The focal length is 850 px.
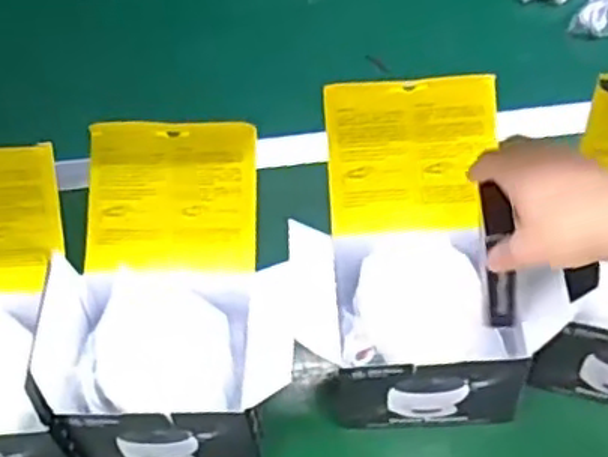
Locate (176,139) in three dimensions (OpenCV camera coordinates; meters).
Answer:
(-0.108, -0.076, 0.714)

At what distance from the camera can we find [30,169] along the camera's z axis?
0.664 metres

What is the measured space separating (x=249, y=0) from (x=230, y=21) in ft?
0.119

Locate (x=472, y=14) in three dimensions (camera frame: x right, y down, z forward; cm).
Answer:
(20.6, -26.2, 103.4)

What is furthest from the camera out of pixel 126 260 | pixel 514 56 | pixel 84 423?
pixel 514 56

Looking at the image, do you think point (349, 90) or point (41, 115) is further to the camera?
point (41, 115)

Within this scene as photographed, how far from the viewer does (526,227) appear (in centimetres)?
52.5

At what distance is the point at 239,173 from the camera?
71.0 centimetres

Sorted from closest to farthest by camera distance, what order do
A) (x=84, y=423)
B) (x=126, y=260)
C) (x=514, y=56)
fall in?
1. (x=84, y=423)
2. (x=126, y=260)
3. (x=514, y=56)

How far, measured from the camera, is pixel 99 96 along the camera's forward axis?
1066 mm

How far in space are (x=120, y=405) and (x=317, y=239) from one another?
208mm

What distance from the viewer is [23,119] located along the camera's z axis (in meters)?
1.048

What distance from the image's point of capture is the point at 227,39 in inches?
42.41

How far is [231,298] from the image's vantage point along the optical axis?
0.713 m

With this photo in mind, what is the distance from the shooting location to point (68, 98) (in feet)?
3.491

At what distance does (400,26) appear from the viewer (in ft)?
3.445

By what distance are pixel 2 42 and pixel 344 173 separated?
550 mm

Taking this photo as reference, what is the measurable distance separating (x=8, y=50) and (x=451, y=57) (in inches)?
21.38

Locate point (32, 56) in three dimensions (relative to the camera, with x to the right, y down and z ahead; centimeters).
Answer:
(-34.0, -21.5, 105.0)

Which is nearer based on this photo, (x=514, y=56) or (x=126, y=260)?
(x=126, y=260)

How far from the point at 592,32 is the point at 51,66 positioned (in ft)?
2.149

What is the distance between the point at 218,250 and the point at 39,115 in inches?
18.08

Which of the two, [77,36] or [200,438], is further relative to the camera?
[77,36]
